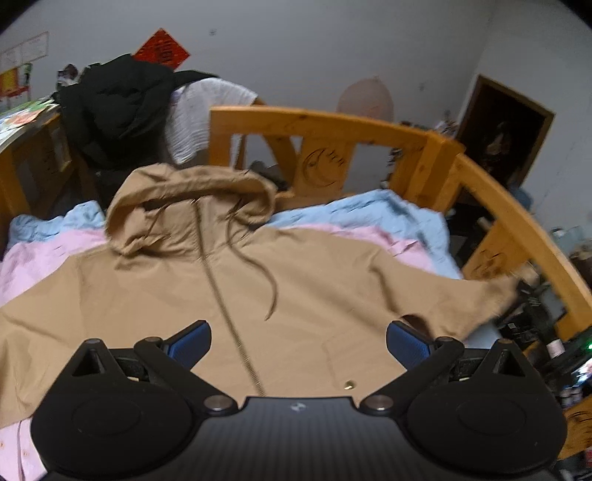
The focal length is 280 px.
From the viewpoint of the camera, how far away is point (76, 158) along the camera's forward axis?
1.886 ft

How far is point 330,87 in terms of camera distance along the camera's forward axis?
171.7cm

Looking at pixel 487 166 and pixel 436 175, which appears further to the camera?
pixel 487 166

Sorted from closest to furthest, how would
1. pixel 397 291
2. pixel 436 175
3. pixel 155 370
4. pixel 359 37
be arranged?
pixel 155 370 → pixel 397 291 → pixel 436 175 → pixel 359 37

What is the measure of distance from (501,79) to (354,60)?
1464mm

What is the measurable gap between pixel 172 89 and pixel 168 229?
1.650 ft

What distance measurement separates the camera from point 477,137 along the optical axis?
6.795 ft

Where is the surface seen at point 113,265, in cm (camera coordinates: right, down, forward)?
(-32.7, 1.7, 40.6)

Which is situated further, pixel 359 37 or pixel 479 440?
pixel 359 37

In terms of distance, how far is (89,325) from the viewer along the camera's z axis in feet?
1.09

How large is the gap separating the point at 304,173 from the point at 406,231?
0.875 ft

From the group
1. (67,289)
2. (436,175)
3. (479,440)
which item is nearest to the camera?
(479,440)

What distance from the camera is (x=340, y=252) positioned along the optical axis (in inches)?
21.87

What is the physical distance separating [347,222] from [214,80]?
58.9 centimetres

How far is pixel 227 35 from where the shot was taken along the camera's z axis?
1274 mm

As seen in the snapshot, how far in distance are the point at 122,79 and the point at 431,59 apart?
7.381 ft

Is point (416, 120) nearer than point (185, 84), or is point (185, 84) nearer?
point (185, 84)

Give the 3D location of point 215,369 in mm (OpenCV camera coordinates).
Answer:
(-121, 163, 361)

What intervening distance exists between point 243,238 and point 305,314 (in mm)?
189

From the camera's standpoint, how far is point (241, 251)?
510 millimetres

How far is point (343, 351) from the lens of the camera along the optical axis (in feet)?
1.31

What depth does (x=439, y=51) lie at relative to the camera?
1.60 meters

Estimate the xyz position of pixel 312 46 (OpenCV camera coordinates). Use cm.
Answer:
(8.3, -139.5, 146.3)
